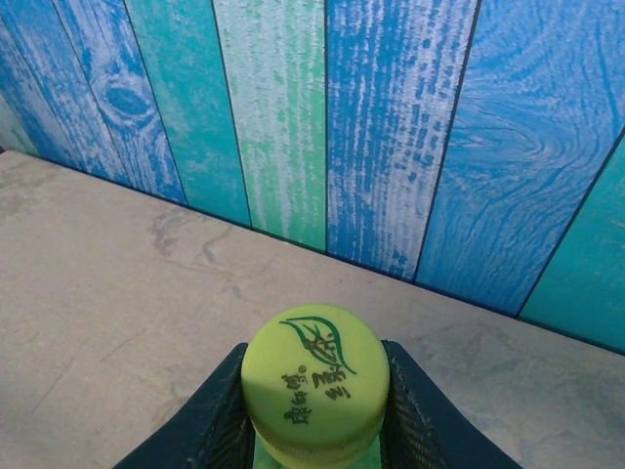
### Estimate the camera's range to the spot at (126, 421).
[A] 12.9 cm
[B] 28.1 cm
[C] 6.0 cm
B

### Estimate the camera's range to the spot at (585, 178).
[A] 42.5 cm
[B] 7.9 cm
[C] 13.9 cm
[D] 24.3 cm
D

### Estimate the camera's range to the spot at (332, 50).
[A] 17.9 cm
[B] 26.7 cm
B

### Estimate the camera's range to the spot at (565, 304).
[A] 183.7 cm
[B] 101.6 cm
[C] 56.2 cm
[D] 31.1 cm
D

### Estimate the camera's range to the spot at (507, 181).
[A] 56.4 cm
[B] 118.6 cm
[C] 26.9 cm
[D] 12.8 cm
C

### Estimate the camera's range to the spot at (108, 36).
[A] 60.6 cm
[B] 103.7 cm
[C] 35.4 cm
C

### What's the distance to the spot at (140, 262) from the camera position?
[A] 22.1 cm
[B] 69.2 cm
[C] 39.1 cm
C

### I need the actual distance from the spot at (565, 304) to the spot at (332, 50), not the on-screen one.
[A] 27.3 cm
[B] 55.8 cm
A

